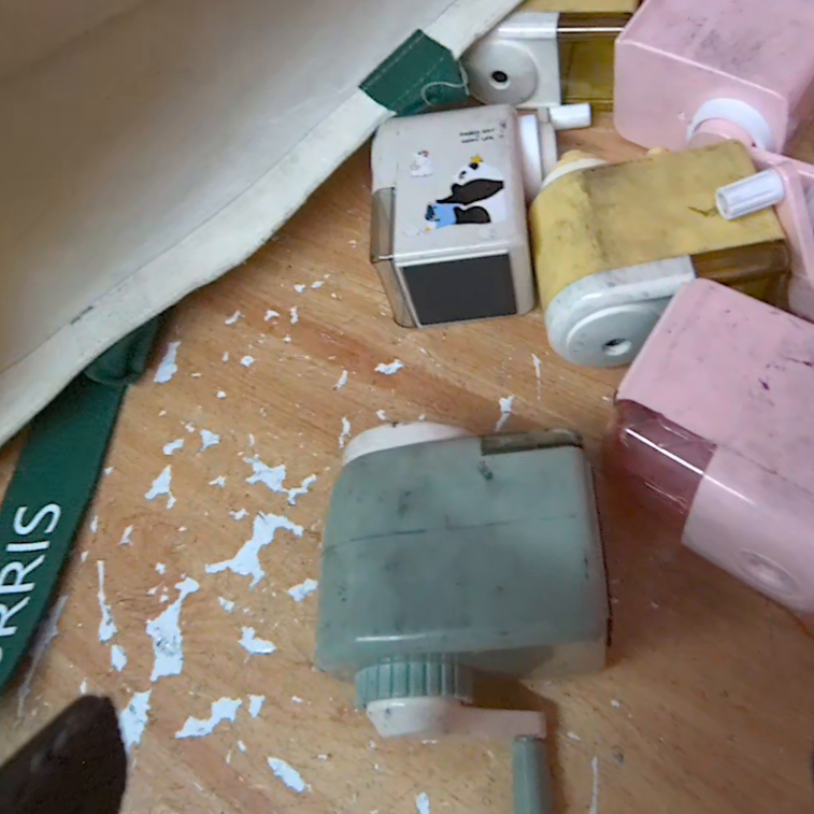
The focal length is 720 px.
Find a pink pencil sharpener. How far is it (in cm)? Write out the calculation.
Position in the image: (763, 427)
Opposite edges: (712, 560), (805, 322)
Size in the image = √((805 − 712)² + (560 − 322)²) = 256 px
Actual size ≈ 7.3 cm
Distance = focal length × actual size / size in the image = 720 × 7.3 / 256 = 20.5 cm
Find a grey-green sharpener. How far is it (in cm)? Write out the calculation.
Position in the image: (462, 539)
Opposite edges: (319, 613), (606, 630)
Size in the image = √((606 − 319)² + (630 − 613)²) = 288 px
Actual size ≈ 7.9 cm
Distance = focal length × actual size / size in the image = 720 × 7.9 / 288 = 19.8 cm
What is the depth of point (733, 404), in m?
0.212
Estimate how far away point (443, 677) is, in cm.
19.9
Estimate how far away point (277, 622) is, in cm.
25.7
